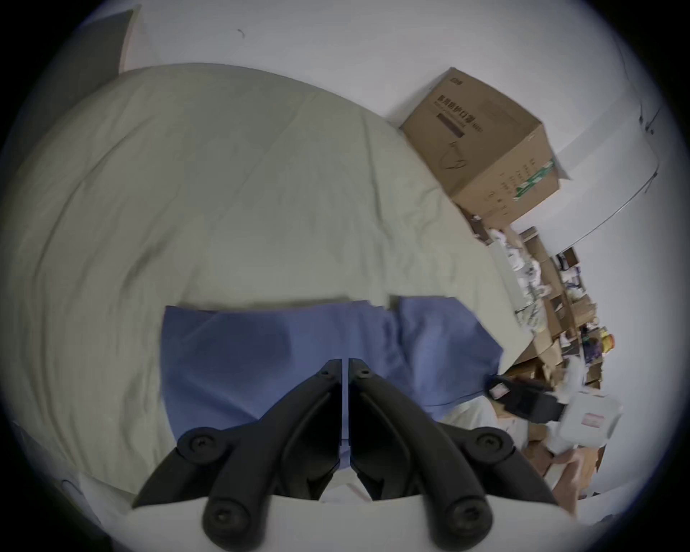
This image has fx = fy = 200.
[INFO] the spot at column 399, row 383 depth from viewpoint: 20.9 centimetres.
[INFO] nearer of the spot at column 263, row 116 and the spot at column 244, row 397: The spot at column 244, row 397.
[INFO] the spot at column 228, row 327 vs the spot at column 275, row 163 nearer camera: The spot at column 228, row 327.
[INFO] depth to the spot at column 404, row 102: 77.6 centimetres.
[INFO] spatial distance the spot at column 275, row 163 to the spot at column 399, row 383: 35.6 centimetres.
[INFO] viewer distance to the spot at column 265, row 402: 14.1 centimetres.
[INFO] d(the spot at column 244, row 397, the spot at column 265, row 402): 1.7 centimetres.
